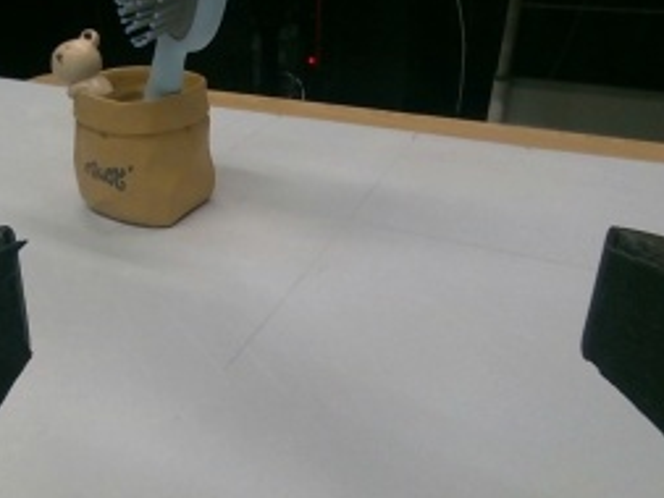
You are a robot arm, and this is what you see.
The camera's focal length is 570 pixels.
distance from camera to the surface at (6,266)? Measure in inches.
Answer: Looks like 3.0 inches.
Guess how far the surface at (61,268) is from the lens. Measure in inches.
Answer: I'd say 11.3 inches.
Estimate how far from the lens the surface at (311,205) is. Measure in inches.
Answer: About 13.9 inches.
